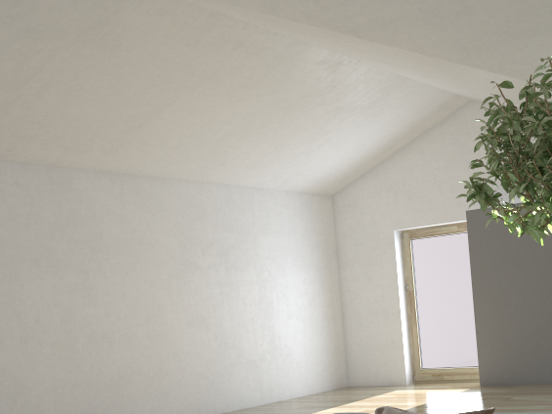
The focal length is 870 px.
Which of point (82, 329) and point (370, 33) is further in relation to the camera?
point (82, 329)

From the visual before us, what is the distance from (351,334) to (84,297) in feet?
14.9

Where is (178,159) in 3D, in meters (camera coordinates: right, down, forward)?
(-1.06, -0.50, 9.84)

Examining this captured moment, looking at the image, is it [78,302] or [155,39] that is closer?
[155,39]

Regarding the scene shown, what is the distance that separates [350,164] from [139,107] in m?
3.95

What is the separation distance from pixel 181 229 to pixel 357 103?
2491 mm

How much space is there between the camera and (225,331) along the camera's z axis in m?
10.5

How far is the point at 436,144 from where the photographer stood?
1160 cm

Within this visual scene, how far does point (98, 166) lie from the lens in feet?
30.6

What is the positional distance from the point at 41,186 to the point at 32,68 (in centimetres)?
170

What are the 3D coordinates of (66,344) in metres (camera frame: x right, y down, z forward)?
(-2.06, 1.37, 8.77)

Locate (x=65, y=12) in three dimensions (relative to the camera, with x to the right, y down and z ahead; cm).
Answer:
(-155, -144, 697)

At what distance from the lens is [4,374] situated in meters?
8.19

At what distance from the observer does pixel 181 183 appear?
10.3 metres

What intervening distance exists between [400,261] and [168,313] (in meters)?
3.64

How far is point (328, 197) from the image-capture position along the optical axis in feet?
41.2

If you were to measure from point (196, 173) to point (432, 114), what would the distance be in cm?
316

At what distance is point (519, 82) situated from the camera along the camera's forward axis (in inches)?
280

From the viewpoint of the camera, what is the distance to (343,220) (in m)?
12.5

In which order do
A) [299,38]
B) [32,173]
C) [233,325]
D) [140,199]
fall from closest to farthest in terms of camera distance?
[299,38] < [32,173] < [140,199] < [233,325]

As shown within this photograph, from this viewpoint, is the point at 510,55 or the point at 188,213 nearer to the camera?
the point at 510,55

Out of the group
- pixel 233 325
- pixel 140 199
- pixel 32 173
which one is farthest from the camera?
pixel 233 325

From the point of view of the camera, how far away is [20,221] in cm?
861
